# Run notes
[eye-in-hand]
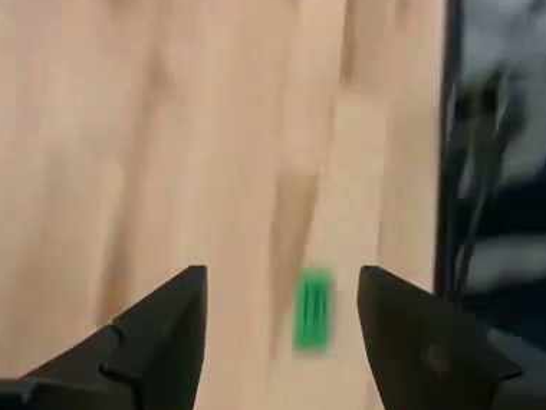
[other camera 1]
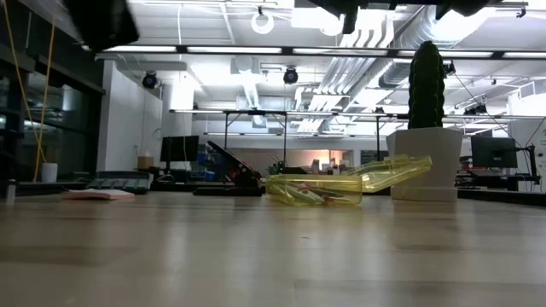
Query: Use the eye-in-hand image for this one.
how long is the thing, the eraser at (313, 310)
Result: Approximately 5.3 centimeters.
